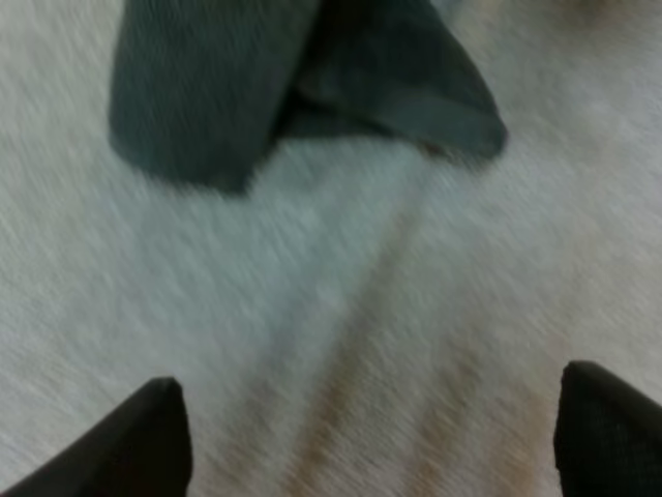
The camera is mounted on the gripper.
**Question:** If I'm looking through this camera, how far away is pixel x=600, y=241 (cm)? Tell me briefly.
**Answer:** About 26.0cm.

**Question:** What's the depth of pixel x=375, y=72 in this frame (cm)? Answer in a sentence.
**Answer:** Its depth is about 25.3cm.

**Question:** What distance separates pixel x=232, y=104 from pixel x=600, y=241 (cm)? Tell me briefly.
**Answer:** Approximately 16.2cm.

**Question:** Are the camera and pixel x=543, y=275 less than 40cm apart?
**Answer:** Yep

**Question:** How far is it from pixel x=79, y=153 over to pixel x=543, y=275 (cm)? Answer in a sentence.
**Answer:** That's roughly 21.7cm.

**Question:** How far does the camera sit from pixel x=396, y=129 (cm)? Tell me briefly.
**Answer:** 26.1cm from the camera.

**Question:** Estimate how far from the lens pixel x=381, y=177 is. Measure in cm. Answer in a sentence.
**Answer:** I'd say 27.5cm.

